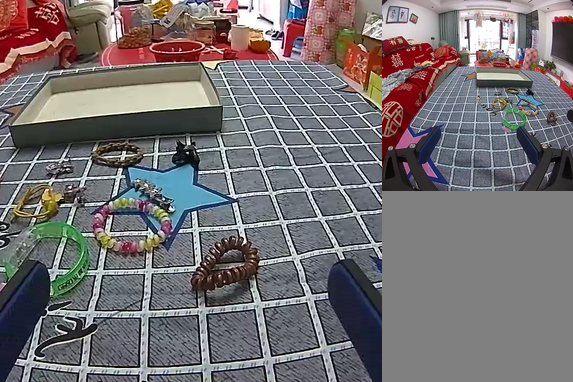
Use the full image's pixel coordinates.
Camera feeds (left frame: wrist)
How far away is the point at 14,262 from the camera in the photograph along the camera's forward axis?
0.248m

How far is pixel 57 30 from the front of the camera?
2006 millimetres

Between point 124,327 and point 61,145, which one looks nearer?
point 124,327

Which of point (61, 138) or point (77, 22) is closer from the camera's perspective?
point (61, 138)

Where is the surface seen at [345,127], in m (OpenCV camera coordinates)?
(0.220, -0.087, 0.429)

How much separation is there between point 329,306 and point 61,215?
0.247 meters

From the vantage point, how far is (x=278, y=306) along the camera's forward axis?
216 millimetres

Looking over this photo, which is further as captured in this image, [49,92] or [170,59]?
[170,59]

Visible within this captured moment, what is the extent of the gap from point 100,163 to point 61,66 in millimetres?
2323

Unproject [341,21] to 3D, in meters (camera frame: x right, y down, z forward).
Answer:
(1.242, -1.372, 2.255)

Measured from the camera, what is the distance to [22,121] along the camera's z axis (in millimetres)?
429

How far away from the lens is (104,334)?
0.202 meters

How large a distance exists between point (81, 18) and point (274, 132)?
8.046 feet

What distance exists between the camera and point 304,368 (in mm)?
179

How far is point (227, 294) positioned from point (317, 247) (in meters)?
0.088

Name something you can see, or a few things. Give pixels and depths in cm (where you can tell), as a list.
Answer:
- grey tray (116, 127): 40.5 cm
- black clip (185, 154): 36.3 cm
- brown spiral hair tie (226, 262)
- green bangle (49, 251)
- braided bracelet (118, 154)
- red low table (132, 57)

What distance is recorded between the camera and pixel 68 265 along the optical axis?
25.2 centimetres

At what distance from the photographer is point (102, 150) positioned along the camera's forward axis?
1.264 ft
